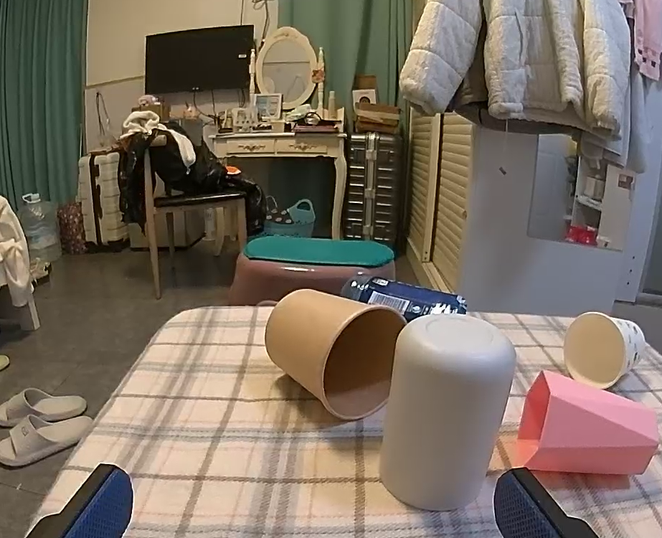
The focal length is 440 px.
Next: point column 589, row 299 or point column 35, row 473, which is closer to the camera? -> Going with point column 35, row 473.
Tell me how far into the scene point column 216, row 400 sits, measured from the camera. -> Looks like 33 cm.
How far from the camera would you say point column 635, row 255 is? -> Close to 133 cm.
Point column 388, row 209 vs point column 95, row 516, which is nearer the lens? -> Pretty sure it's point column 95, row 516.
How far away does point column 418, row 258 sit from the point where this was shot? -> About 223 cm.
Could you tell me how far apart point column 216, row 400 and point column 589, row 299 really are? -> 143 cm
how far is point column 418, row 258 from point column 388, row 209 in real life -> roughly 37 cm
